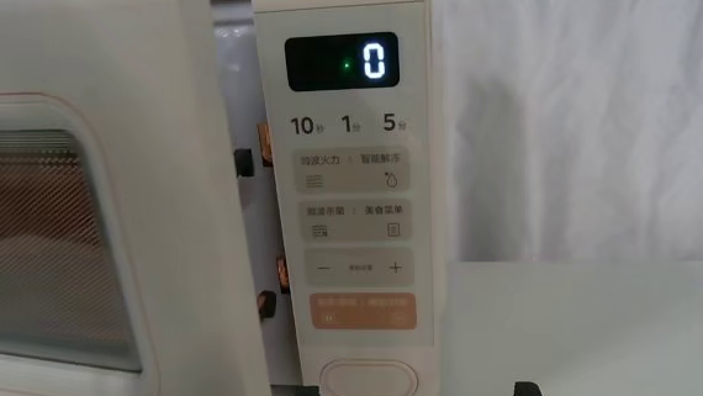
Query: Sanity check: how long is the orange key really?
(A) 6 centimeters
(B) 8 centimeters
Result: (A) 6 centimeters
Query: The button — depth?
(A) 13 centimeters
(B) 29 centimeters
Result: (B) 29 centimeters
